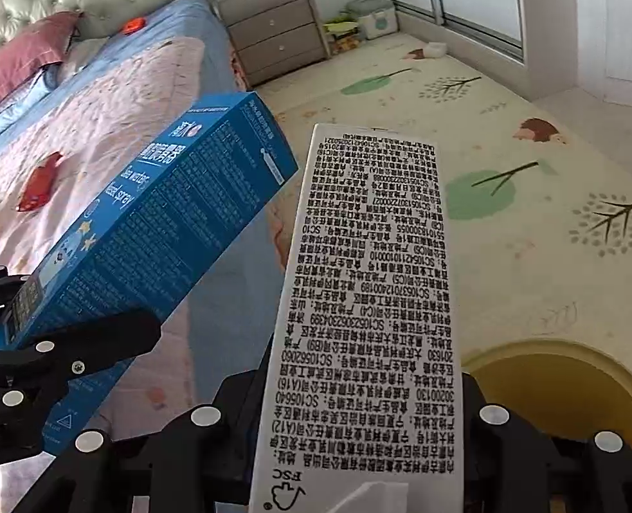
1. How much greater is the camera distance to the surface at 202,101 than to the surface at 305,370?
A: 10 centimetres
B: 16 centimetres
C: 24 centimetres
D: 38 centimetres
A
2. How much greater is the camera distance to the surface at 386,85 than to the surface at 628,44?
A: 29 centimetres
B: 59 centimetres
B
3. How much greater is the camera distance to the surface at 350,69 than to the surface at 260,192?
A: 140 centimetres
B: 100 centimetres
A
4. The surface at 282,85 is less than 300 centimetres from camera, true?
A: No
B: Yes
B
